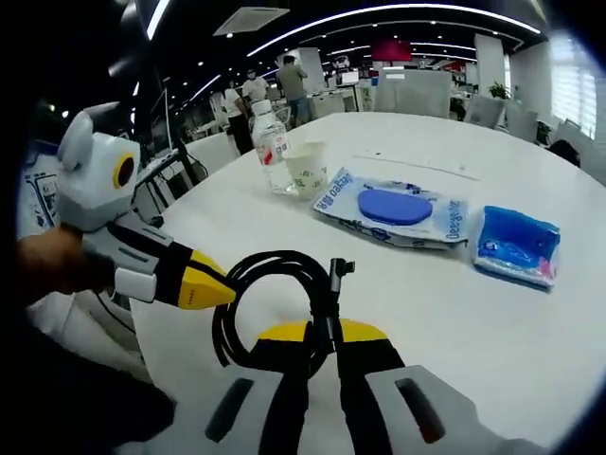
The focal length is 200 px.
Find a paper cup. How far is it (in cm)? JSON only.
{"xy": [306, 165], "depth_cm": 31.6}
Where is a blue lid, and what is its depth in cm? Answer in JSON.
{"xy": [390, 208], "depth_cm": 27.9}
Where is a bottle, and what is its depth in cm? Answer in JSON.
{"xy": [270, 139], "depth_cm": 32.5}
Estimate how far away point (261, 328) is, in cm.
19.6
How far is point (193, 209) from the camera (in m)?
0.45
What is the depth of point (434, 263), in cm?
21.4
